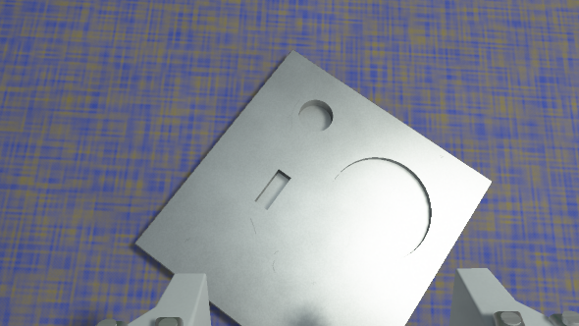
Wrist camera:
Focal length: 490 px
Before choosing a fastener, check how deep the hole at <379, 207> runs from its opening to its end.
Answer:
4mm.
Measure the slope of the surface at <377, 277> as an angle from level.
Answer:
0°.
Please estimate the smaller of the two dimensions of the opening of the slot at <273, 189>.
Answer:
8mm.
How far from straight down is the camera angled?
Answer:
16°.
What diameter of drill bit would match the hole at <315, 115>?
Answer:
18mm.
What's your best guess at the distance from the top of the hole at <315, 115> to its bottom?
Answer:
8mm.
